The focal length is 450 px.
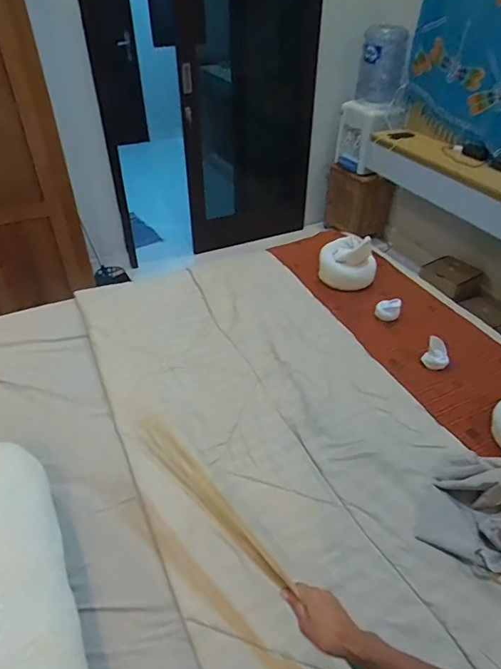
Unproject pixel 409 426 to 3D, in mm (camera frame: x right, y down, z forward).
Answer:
(383, 221, 1094)

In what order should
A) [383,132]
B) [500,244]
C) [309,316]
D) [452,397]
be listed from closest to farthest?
[452,397], [309,316], [500,244], [383,132]

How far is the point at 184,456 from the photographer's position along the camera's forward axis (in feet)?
2.683

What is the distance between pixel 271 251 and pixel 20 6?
45.27 inches

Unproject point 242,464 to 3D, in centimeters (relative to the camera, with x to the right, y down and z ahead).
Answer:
(-1.8, 29.8, 103.9)

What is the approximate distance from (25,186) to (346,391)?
153.1 centimetres

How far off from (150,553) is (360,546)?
0.415 meters

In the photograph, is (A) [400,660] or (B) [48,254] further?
(B) [48,254]

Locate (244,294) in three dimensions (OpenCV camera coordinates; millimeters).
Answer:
(-20, -126, 1450)

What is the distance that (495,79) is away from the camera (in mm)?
1788

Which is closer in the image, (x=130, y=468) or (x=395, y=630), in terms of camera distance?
(x=395, y=630)

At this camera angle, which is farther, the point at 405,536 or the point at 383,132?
the point at 383,132

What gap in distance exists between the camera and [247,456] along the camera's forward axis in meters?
1.059

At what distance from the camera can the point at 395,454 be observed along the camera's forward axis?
3.335 feet

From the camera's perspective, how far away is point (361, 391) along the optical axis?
1163 millimetres

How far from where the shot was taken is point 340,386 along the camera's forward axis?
3.852 feet

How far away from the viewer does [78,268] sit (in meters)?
2.111

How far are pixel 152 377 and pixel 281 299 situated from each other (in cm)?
47.3

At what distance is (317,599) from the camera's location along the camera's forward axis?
2.166ft

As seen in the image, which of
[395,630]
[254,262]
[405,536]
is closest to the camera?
[395,630]

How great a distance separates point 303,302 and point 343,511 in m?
0.679

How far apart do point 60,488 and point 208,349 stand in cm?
53.3

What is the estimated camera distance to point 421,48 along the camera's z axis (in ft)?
6.848
